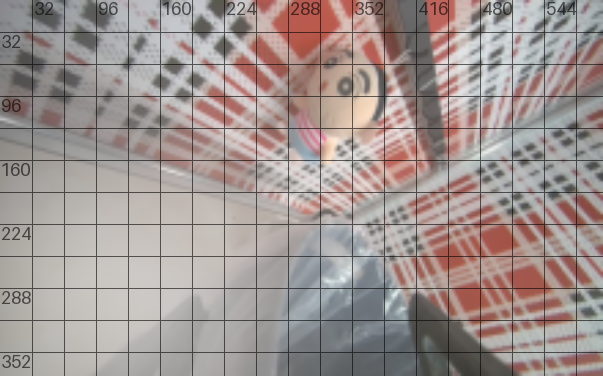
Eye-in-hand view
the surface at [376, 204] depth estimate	861 millimetres.
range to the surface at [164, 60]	283 millimetres.
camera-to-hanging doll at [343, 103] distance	274 millimetres.
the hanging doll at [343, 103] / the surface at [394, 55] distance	166 millimetres.
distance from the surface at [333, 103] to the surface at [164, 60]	233 millimetres.
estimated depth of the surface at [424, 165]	736 millimetres.
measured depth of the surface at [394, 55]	353 millimetres.
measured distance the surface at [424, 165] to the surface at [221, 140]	659 millimetres.
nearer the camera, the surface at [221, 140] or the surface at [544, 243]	The surface at [221, 140].
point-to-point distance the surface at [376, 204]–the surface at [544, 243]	470 millimetres.
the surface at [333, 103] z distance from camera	279 millimetres.
